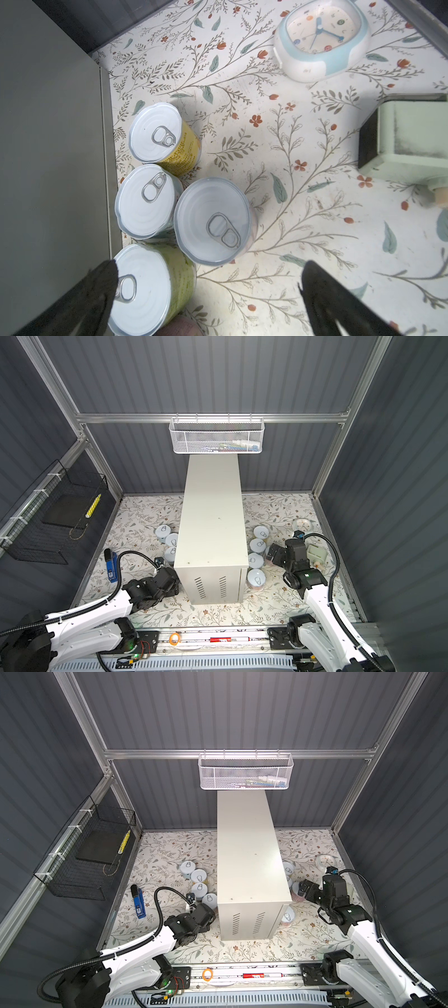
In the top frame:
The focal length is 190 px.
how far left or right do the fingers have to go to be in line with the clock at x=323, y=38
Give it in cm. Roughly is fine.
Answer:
right: 14
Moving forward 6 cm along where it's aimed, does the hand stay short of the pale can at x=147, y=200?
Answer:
Yes
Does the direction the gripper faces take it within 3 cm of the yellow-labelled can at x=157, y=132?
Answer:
No
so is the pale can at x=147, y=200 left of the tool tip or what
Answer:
Yes
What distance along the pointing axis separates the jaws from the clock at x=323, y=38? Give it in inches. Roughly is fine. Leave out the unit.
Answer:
8
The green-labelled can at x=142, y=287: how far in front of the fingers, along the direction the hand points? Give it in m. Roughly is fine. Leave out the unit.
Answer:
0.05
